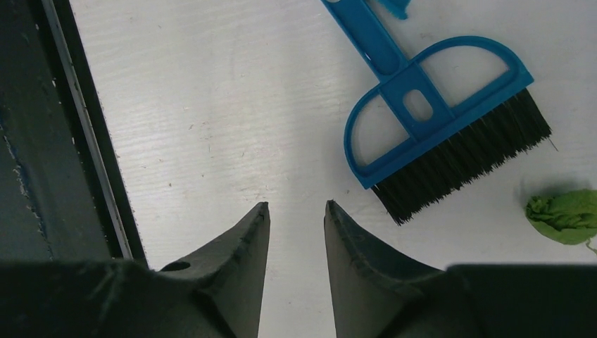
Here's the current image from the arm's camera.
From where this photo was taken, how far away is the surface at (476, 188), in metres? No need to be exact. 0.18 metres
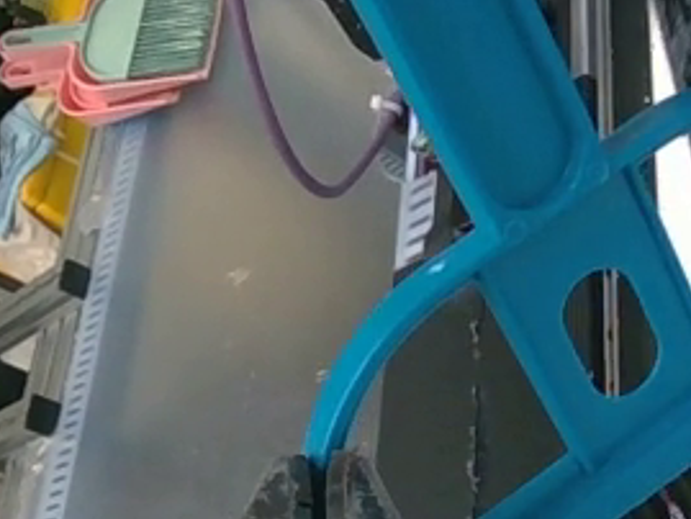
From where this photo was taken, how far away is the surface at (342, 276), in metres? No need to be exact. 0.64 metres
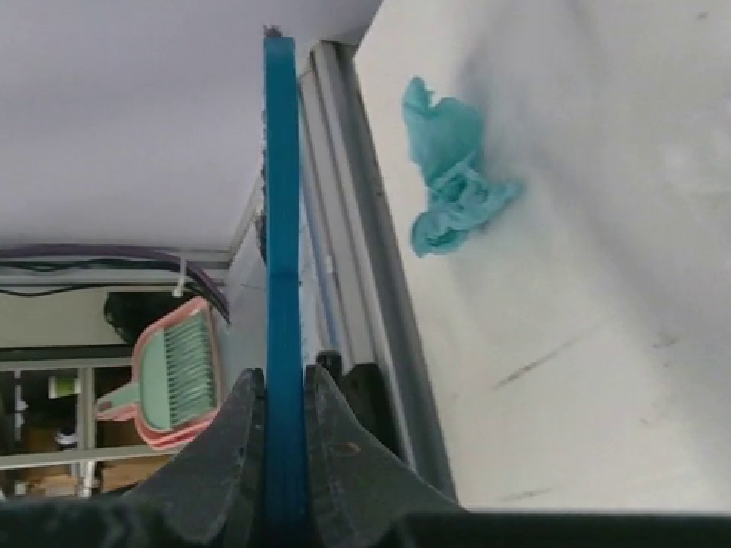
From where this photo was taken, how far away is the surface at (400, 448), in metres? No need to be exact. 0.31 metres
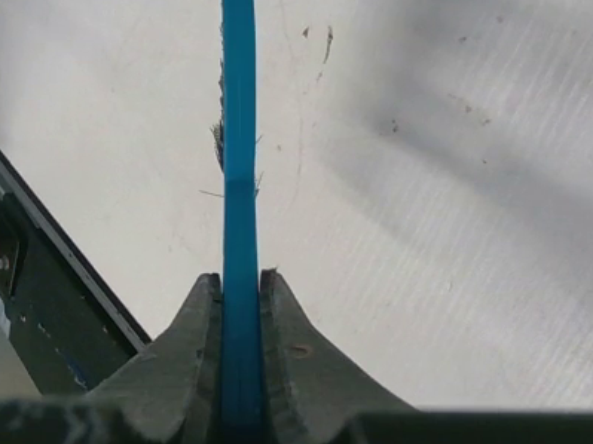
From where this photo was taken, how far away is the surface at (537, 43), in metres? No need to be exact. 0.24 metres
